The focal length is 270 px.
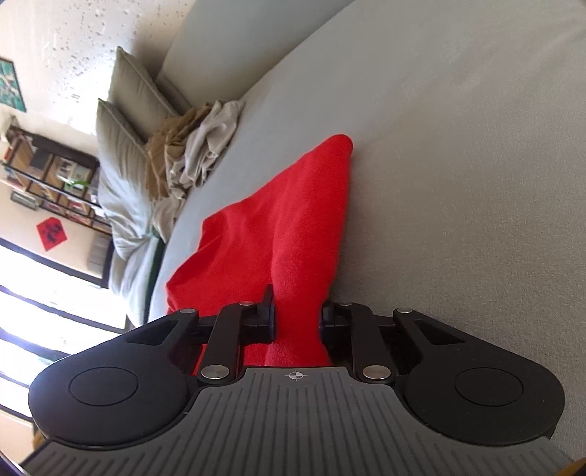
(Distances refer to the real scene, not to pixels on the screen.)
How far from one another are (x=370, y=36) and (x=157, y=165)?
0.63 metres

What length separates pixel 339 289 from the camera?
0.15m

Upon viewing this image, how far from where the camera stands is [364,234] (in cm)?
15.4

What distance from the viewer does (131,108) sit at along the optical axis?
0.66 m

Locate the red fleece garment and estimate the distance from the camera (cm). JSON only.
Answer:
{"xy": [286, 227], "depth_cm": 15.5}

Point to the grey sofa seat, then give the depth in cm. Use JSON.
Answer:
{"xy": [458, 147], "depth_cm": 12.2}

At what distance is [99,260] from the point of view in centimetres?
246.9

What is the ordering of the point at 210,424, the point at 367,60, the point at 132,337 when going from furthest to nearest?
the point at 367,60 → the point at 132,337 → the point at 210,424

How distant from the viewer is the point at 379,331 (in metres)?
0.08

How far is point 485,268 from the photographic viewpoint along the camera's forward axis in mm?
94

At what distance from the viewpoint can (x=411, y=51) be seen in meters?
0.17

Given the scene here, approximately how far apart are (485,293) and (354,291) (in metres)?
0.07

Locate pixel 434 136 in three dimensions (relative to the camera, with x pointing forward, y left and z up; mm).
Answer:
(136, -77, 54)

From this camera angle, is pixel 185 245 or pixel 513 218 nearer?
pixel 513 218

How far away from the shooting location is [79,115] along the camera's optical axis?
0.98 meters

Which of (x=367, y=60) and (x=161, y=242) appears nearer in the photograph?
(x=367, y=60)

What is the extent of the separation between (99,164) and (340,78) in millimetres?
1892

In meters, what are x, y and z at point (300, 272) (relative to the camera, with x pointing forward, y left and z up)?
(0.131, -0.001, -0.020)

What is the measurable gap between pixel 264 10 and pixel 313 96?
306mm
